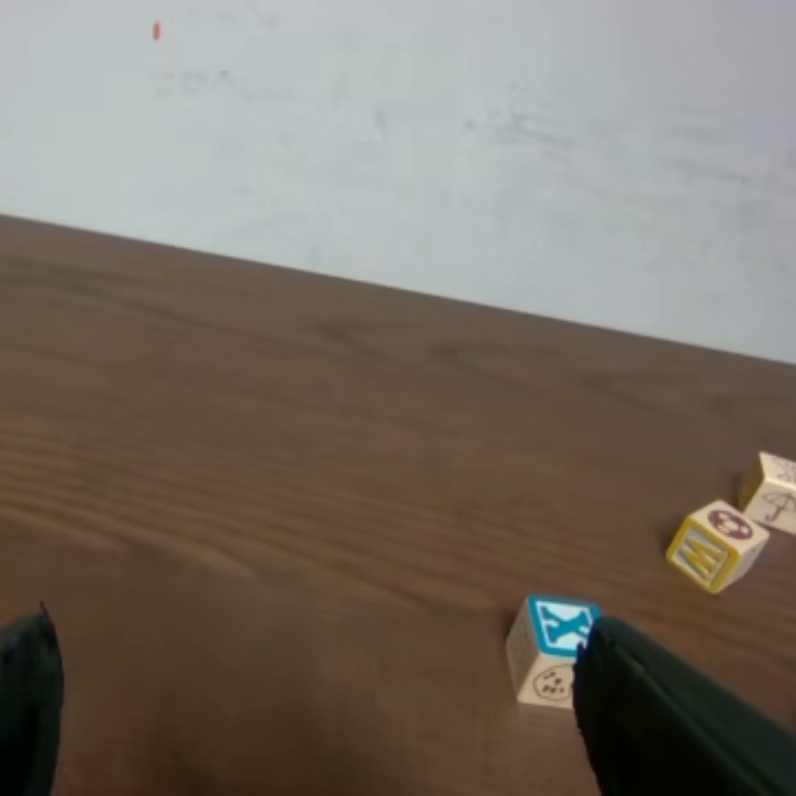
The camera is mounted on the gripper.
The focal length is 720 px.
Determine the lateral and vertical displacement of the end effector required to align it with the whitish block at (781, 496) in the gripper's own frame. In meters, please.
The gripper should go 0.254 meters right and 0.149 meters down.
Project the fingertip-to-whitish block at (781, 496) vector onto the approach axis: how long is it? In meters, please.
Something like 0.259 meters.
